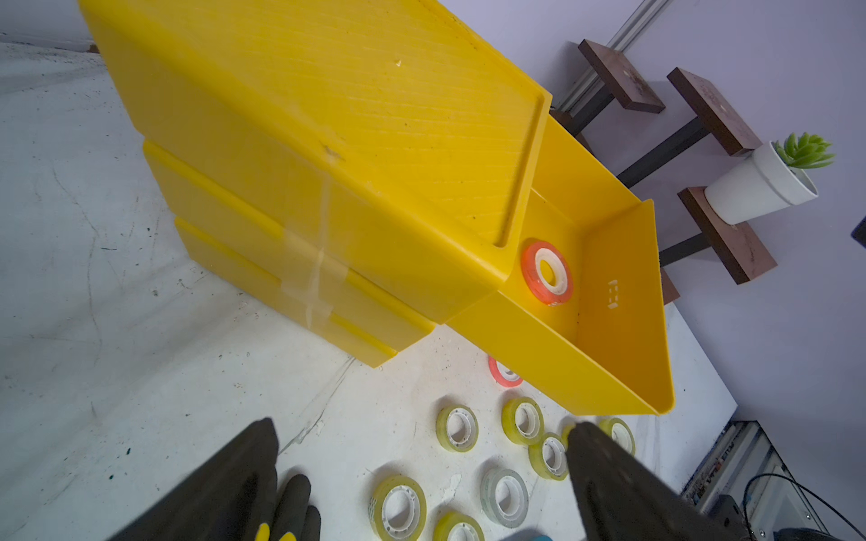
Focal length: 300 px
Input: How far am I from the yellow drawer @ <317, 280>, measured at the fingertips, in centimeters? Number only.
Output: 14.1
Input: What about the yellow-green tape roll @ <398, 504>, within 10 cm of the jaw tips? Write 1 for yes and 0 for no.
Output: 0
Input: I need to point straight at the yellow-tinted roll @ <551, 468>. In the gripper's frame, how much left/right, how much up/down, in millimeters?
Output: 145 right, 265 down
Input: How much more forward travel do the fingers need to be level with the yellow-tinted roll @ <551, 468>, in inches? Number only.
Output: 6.0
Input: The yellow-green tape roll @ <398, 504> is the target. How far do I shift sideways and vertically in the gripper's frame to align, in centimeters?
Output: 2.5 left, 22.2 down
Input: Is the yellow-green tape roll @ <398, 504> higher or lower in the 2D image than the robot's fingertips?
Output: lower
